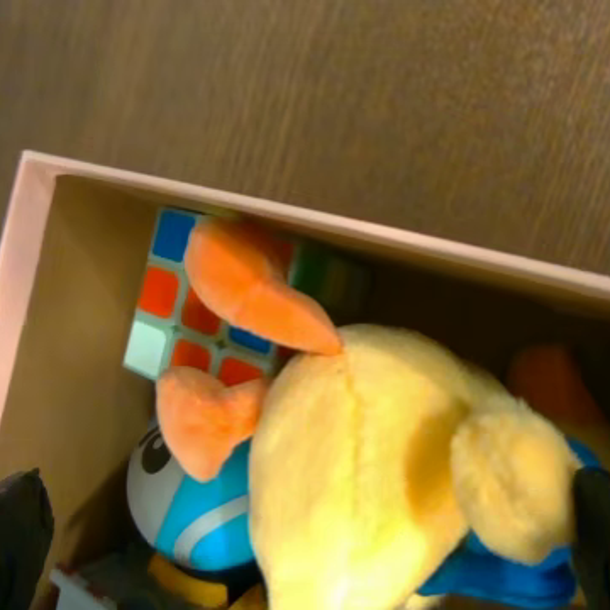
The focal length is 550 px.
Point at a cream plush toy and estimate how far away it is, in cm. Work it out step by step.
Pixel: (405, 458)
Edges: (264, 575), (414, 334)
Size in the image = √((414 - 264)² + (575 - 334)²) = 284 px
Physical size ≈ 6.3 cm
Distance = focal length × physical size / size in the image = 550 × 6.3 / 284 = 12.2 cm
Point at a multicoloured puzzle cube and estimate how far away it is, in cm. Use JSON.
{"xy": [180, 338], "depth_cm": 17.9}
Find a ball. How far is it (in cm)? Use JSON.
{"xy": [192, 515], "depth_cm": 16.7}
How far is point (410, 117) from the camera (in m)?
0.206
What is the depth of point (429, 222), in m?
0.200
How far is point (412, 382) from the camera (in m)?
0.118
